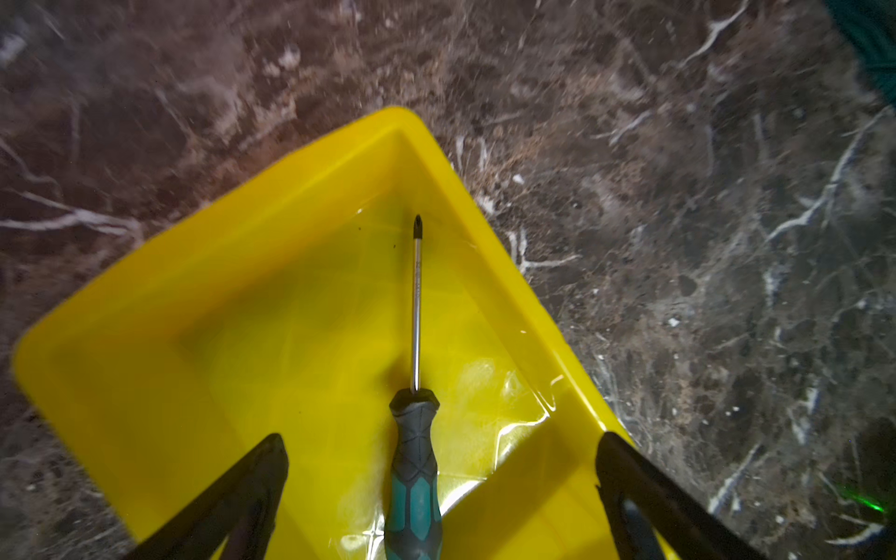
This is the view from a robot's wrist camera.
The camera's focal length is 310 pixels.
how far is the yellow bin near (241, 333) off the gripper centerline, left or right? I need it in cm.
11.0 centimeters left, more or less.
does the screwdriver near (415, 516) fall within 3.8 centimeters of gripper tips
no
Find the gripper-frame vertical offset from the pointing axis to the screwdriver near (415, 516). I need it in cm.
Go 8.4 centimeters down.
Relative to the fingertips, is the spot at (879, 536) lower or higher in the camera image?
The spot at (879, 536) is lower in the camera image.
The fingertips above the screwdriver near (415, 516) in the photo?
Yes.
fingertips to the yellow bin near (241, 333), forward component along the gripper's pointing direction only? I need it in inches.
The yellow bin near (241, 333): 3.0 inches.
